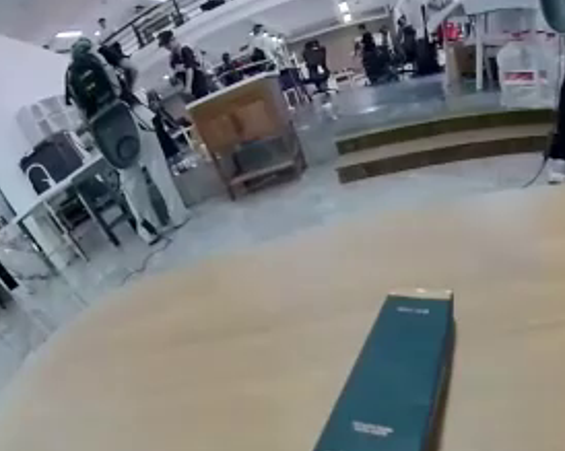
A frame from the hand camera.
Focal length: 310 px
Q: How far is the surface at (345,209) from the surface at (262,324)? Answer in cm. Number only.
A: 142.3
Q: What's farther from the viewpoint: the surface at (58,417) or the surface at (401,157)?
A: surface at (401,157)
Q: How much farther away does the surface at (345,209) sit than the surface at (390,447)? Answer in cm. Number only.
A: 152.0
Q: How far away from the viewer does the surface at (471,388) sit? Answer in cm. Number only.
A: 12.7
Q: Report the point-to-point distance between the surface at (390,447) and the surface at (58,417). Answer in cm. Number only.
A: 32.4
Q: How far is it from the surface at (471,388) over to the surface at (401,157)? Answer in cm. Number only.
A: 188.9
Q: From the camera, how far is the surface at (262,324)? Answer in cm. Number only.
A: 24.2
